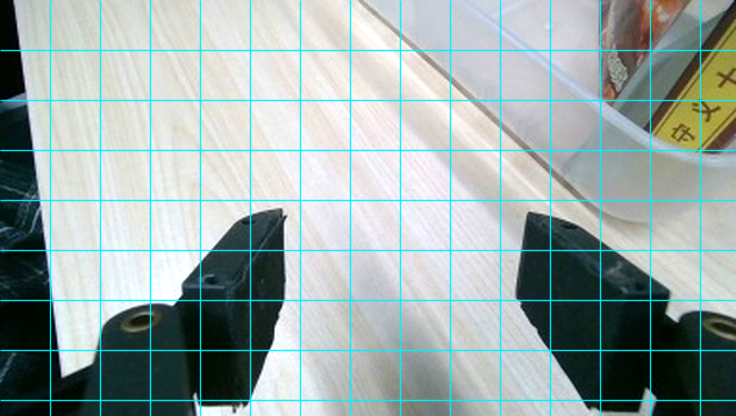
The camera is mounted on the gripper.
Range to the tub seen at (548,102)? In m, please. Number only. 0.141
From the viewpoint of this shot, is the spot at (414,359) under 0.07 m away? nope
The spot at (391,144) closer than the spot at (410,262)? nope
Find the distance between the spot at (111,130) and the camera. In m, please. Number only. 0.209
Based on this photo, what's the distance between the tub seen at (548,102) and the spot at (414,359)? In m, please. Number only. 0.098
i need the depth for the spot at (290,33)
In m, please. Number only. 0.235
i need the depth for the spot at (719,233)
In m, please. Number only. 0.152
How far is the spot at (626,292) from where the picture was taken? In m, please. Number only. 0.066
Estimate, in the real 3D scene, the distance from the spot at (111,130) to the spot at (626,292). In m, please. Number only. 0.230
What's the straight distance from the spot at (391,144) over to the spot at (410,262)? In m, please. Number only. 0.058
